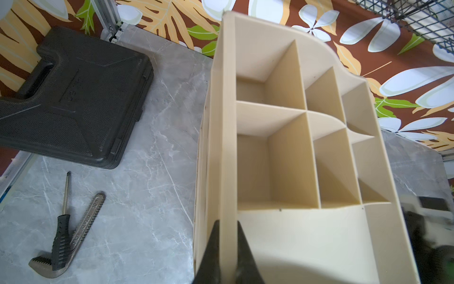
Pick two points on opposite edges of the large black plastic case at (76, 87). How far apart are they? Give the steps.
Real size ≈ 22.9 cm
Edge pixels: (53, 157), (93, 37)
Apparent size = sqrt((93 - 53)^2 + (157 - 37)^2) = 126 px
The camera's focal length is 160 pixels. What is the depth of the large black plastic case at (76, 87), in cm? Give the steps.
Depth = focal length * real size / apparent size = 160 * 22.9 / 126 = 29.1 cm
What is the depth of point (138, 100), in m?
0.331
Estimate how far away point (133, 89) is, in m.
0.315
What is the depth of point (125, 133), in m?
0.307
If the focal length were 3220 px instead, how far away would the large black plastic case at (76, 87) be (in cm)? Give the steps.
Depth = focal length * real size / apparent size = 3220 * 22.9 / 126 = 585.2 cm
